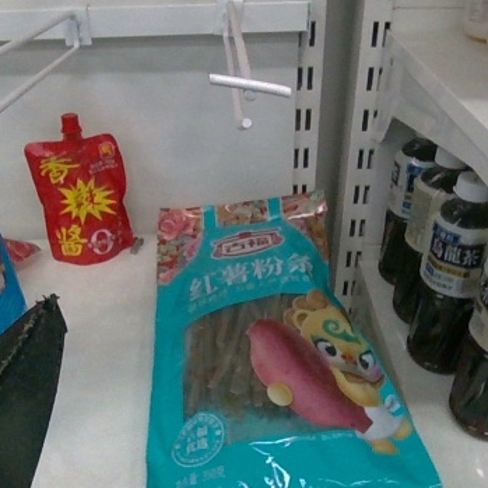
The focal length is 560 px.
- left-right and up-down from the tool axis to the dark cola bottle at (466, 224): 187 millimeters right, 196 millimeters down
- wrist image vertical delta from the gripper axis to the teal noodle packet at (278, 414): 274 millimeters down
